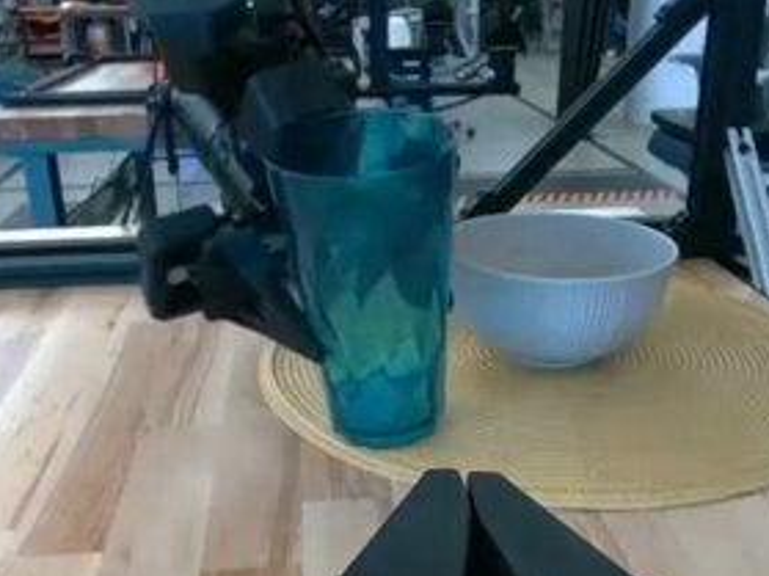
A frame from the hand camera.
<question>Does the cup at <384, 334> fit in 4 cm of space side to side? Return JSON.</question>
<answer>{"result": false}</answer>
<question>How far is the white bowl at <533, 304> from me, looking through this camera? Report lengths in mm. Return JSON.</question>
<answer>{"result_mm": 529}</answer>
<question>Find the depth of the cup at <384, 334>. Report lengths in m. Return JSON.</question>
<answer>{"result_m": 0.432}</answer>
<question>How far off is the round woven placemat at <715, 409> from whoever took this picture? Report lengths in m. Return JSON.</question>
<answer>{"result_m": 0.525}</answer>
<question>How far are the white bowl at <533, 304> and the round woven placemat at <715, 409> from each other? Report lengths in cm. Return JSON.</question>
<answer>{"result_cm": 12.4}</answer>
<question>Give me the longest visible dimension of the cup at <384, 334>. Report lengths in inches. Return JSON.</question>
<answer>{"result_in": 6.8}</answer>
